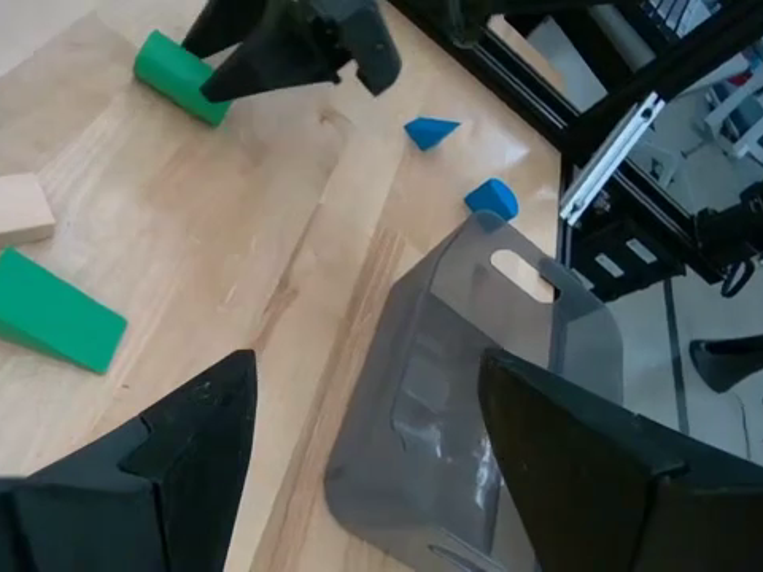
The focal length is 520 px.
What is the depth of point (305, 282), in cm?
32.3
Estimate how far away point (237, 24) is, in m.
0.329
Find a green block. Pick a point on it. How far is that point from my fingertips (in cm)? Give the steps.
Where the fingertips would meet: pixel (365, 381), depth ≈ 11.0 cm
Green block: pixel (32, 310), depth ≈ 21.8 cm
Forward = object depth − fingertip depth = 21.8 − 11.0 = 10.8 cm
Right of the fingertips ≈ -13.1 cm
Down from the fingertips ≈ -1.1 cm
Distance = √(forward² + right² + down²) = √(10.8² + (-13.1)² + (-1.1)²) = 17.0 cm
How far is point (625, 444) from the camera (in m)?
0.065
